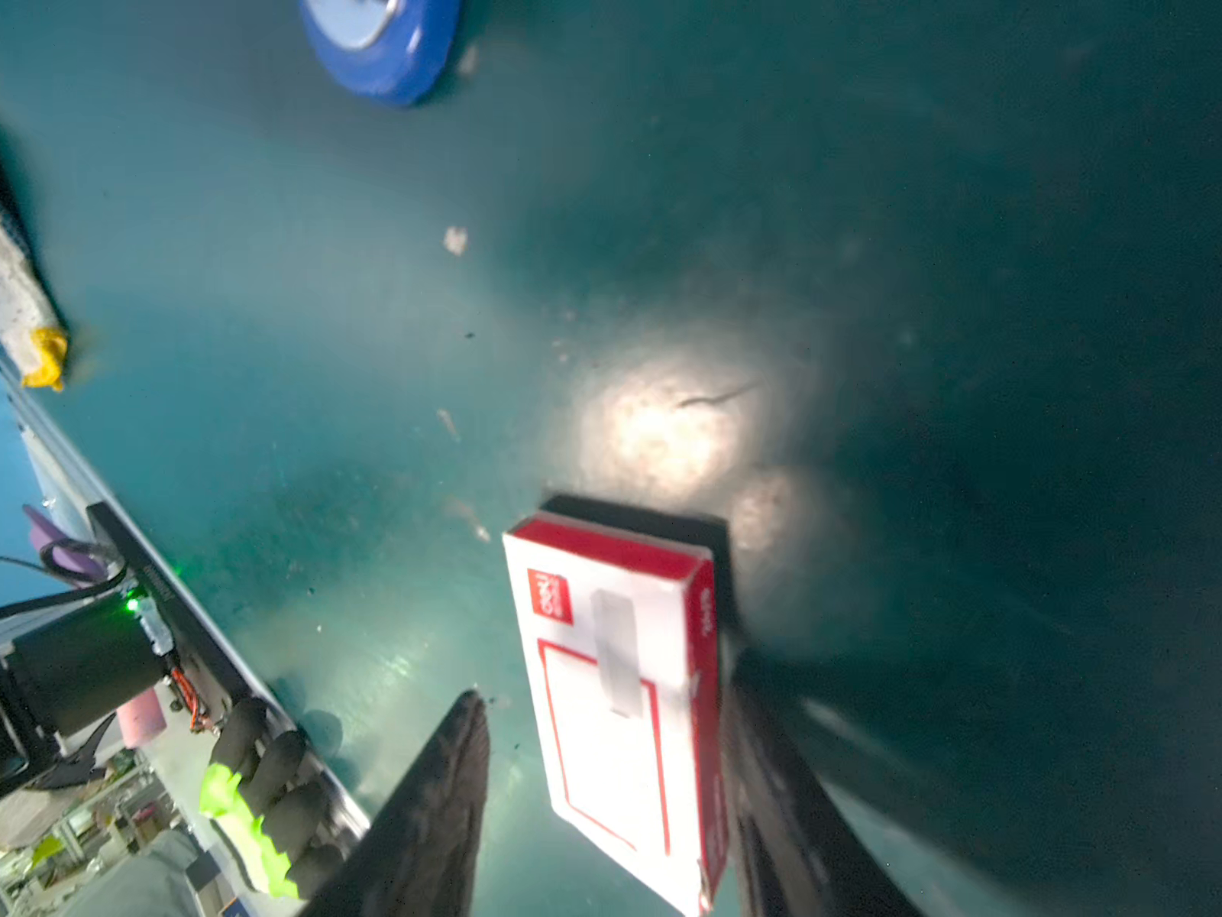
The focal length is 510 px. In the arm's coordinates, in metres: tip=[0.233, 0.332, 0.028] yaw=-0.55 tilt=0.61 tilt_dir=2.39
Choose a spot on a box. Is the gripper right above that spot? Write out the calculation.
Box: pixel (613, 594)
Going straight down, the gripper lands at: (594, 706)
Error right in the image ≈ 0.003 m
Error up in the image ≈ 0.025 m
Image right, in the arm's axes = (cos(yaw), sin(yaw)) = (cos(-0.55), sin(-0.55)) = (0.853, -0.523)
Image up, in the arm's axes = (-sin(yaw), cos(yaw)) = (0.523, 0.853)
Move = error right × image right + error up × image up = 0.003 × (0.853, -0.523) + 0.025 × (0.523, 0.853) = (0.016, 0.020) m
Goal = tip + move = (0.233, 0.332) + (0.016, 0.020) = (0.249, 0.352) m
Length of the move = √(0.016² + 0.020²) = 0.026 m
Lined up (within 0.02 m)? 0.026 ≥ 0.02, so no
